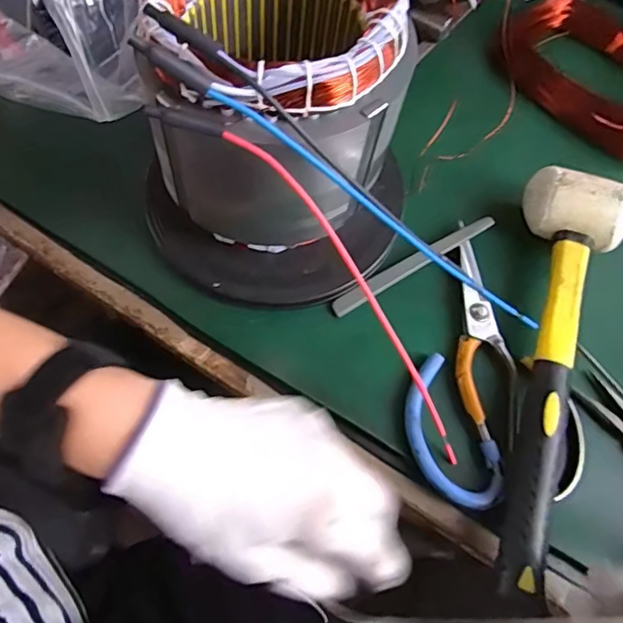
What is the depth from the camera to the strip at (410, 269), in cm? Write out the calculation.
Edges: (334, 315), (493, 225)
Physical span parallel to the image plane ≈ 13.1 cm
Span in the image = √((493 − 334)² + (315 − 225)²) = 183 px
Focal length ≈ 530 px
Distance from the camera = focal length × physical span ÷ span in the image = 530 × 13.1 ÷ 183 = 37.9 cm
